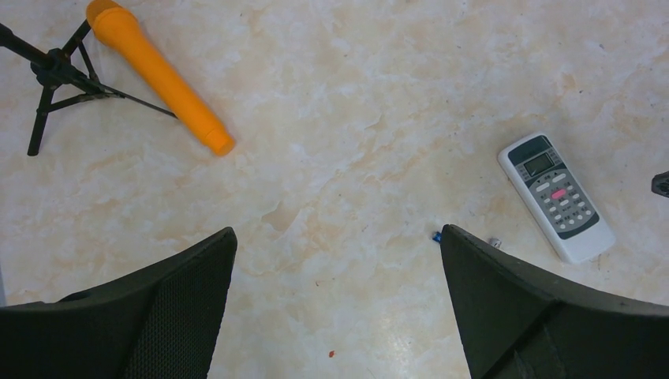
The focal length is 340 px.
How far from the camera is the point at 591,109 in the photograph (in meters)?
0.366

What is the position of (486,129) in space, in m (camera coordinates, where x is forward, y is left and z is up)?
(0.372, -0.160, 0.066)

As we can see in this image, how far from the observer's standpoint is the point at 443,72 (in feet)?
1.266

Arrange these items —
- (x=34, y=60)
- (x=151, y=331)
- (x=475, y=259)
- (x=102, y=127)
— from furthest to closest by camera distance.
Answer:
(x=102, y=127) → (x=34, y=60) → (x=475, y=259) → (x=151, y=331)

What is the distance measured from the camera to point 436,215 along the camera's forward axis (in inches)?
14.18

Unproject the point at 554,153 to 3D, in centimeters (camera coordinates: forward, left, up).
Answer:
(34.4, -21.8, 3.7)

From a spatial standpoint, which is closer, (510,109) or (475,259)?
(475,259)

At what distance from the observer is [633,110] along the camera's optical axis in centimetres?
36.2

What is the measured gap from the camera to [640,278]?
335mm

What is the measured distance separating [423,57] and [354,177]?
161 millimetres

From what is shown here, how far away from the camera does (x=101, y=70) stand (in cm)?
41.7

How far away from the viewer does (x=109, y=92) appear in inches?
15.36

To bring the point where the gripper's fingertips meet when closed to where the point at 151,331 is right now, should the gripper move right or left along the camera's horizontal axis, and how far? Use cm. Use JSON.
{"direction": "left", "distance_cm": 4.5}

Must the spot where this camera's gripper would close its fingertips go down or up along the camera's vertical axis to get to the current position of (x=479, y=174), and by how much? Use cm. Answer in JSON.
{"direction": "up", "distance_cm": 3.5}

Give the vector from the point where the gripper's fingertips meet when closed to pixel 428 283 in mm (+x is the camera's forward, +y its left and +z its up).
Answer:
(200, -91, -77)

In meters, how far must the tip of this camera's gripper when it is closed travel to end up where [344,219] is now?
0.218

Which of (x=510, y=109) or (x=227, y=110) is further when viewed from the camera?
(x=227, y=110)

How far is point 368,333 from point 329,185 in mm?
159

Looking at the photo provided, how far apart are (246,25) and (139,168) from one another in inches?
8.42

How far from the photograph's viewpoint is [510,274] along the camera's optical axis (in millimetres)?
92

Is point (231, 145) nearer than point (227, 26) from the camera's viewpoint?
Yes

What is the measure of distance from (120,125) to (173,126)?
68mm

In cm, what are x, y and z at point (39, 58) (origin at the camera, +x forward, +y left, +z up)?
(32.8, 29.2, 12.7)

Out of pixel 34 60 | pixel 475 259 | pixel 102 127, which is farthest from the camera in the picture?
pixel 102 127

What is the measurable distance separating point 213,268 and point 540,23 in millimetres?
441

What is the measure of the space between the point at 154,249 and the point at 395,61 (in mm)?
346

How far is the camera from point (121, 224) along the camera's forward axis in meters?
0.385
